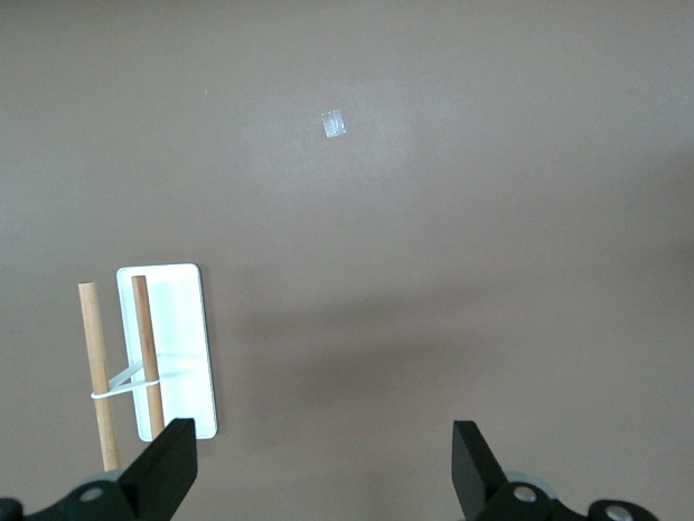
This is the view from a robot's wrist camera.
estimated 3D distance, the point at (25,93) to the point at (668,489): 1.00 m
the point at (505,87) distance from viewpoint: 0.53 m
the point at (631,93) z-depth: 0.52 m
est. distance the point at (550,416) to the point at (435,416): 0.16 m
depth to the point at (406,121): 0.53 m
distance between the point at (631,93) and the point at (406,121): 0.28 m
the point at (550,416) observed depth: 0.58 m
